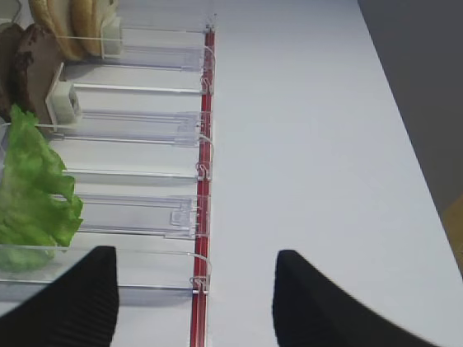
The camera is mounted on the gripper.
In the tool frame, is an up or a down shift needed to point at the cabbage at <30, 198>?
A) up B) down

B

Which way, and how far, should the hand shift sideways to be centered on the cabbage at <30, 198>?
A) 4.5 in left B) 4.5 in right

A

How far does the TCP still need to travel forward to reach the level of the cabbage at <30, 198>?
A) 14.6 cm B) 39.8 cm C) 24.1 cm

A

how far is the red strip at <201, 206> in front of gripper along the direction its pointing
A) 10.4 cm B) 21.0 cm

B

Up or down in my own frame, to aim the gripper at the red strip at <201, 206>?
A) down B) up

A

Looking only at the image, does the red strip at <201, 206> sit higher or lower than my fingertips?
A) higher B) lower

A

